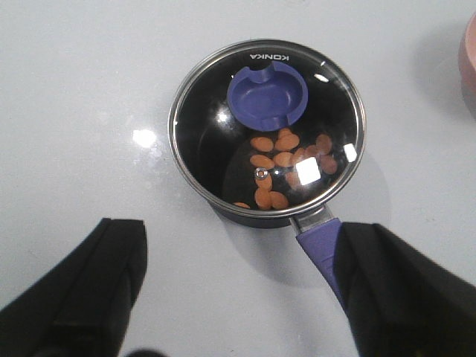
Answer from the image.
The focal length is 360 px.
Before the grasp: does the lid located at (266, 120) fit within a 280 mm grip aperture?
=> Yes
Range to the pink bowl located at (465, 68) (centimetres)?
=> Close to 37.1 cm.
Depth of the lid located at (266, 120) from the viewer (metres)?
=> I'd say 0.269 m.
